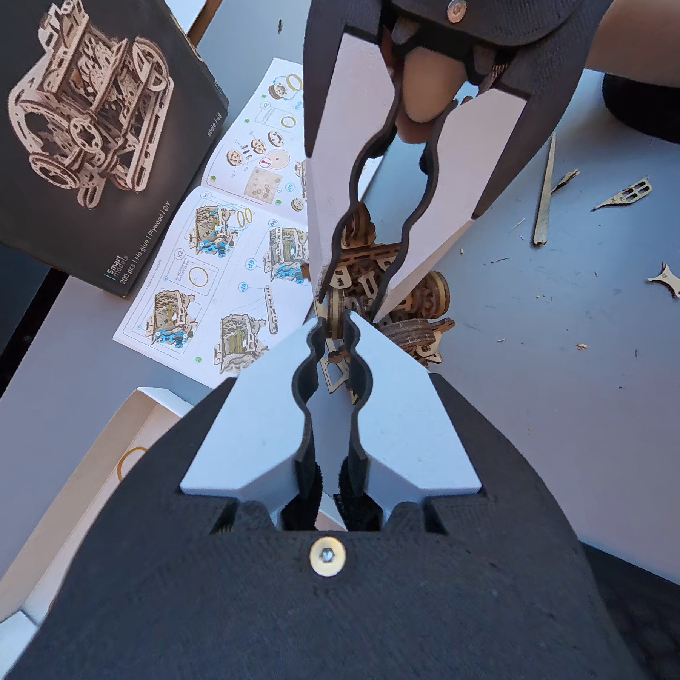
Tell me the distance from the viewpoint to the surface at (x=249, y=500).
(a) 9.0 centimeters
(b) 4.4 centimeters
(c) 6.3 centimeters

(c) 6.3 centimeters

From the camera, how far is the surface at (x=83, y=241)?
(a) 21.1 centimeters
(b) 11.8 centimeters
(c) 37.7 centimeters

(a) 21.1 centimeters

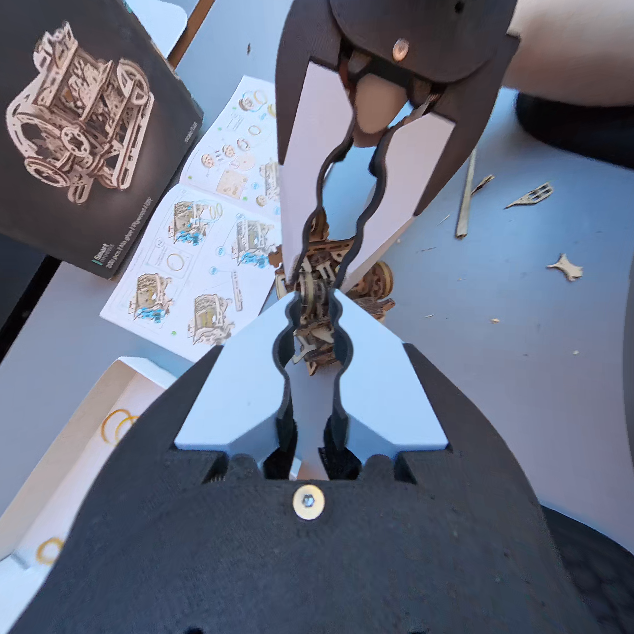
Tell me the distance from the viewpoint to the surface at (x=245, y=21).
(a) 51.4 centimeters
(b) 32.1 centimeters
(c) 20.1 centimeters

(b) 32.1 centimeters

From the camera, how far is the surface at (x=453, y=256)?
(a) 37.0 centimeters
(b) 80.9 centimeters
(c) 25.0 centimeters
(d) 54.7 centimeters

(c) 25.0 centimeters

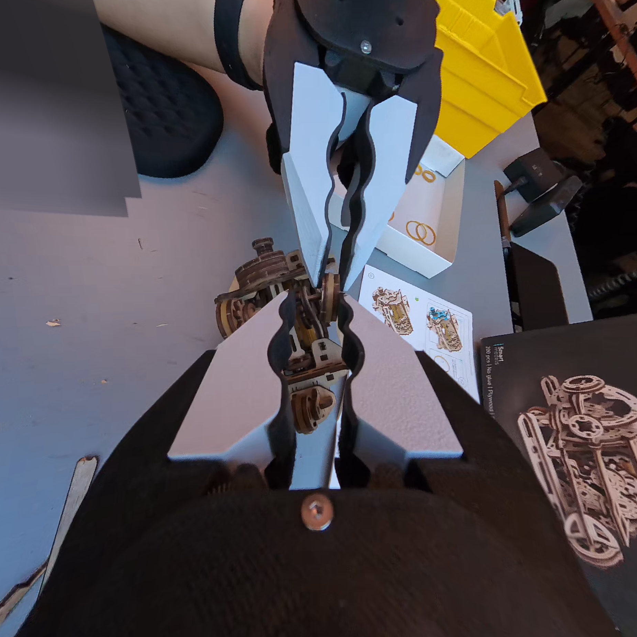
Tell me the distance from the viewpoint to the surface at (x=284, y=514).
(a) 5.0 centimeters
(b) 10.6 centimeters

(a) 5.0 centimeters

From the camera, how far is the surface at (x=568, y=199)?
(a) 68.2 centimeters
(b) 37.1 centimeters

(b) 37.1 centimeters

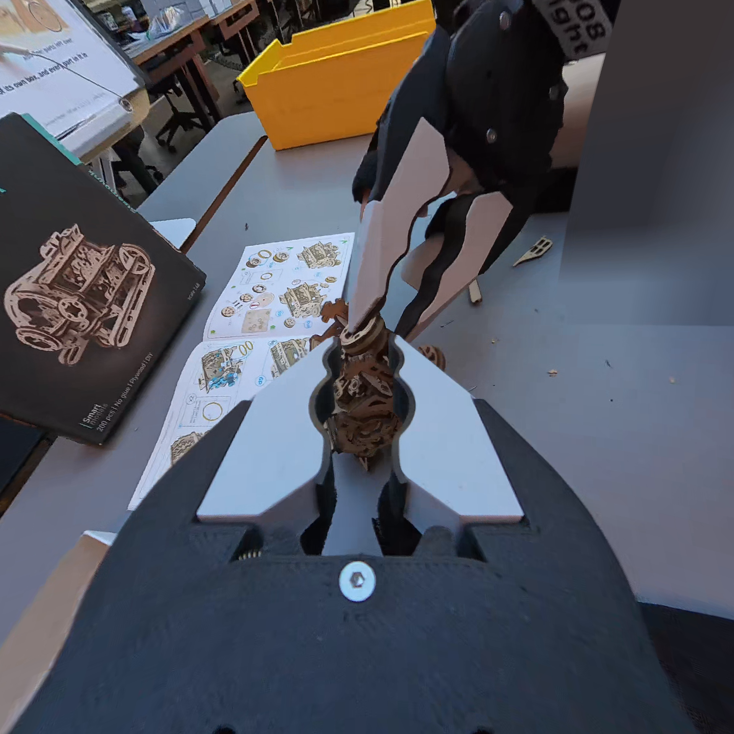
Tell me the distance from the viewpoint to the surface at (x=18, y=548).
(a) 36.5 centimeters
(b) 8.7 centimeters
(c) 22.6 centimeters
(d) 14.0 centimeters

(c) 22.6 centimeters

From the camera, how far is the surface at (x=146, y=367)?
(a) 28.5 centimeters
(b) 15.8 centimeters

(a) 28.5 centimeters

